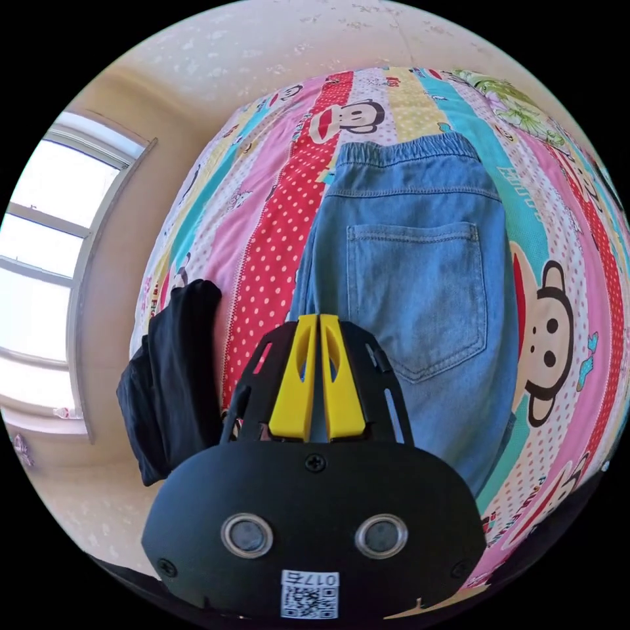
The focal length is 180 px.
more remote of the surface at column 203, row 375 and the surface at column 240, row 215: surface at column 240, row 215
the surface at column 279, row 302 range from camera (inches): 10
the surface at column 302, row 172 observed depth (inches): 11
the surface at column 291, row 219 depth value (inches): 11
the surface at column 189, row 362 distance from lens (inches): 11
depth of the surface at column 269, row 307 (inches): 11
